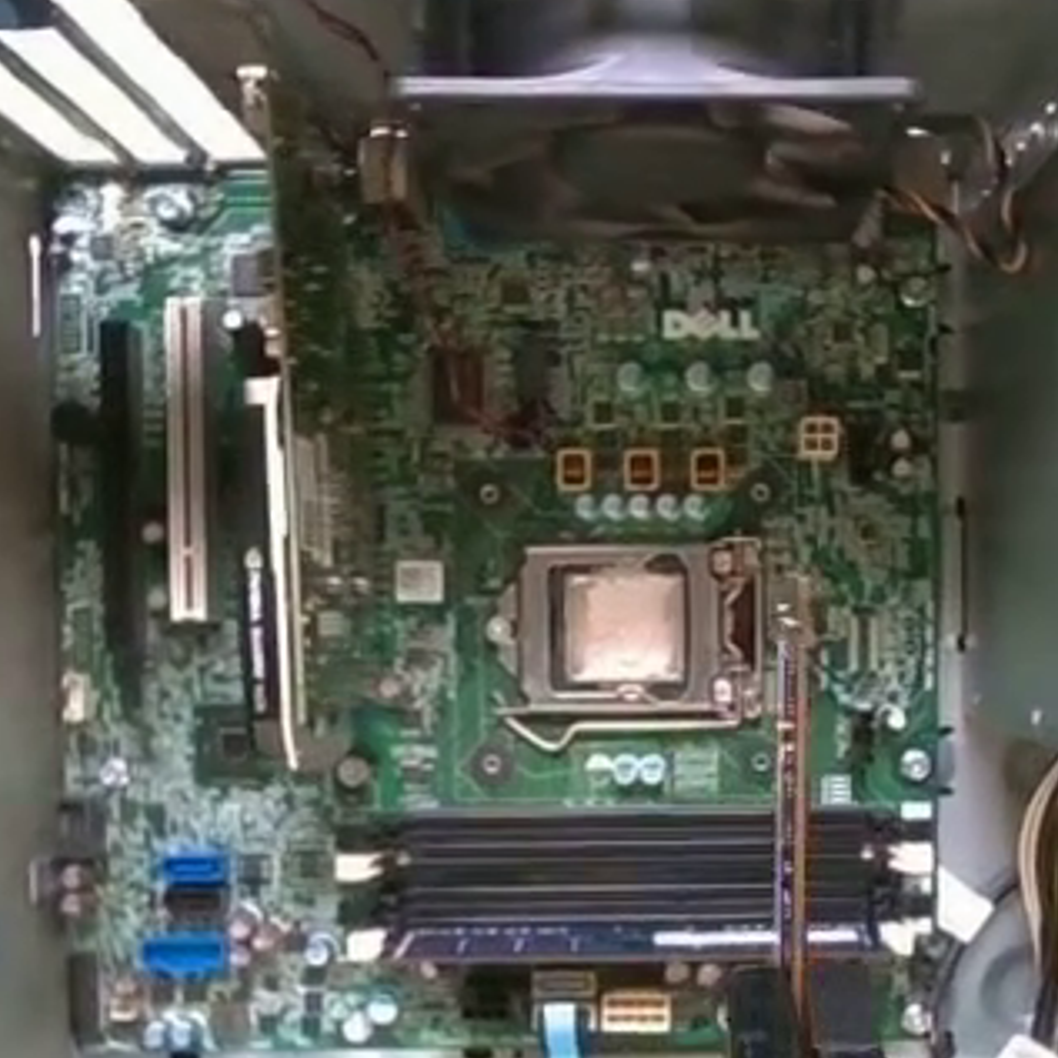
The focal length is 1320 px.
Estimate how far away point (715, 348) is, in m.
0.367
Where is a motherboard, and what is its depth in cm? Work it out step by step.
Position in the image: (442, 518)
Edges: (66, 594), (937, 599)
Apparent span = sqrt((937 - 66)^2 + (599 - 594)^2) = 871 px
True span: about 24.3 cm
Distance = focal length * true span / apparent span = 1320 * 24.3 / 871 = 36.8 cm
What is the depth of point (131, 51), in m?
0.285
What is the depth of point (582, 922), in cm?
36.2
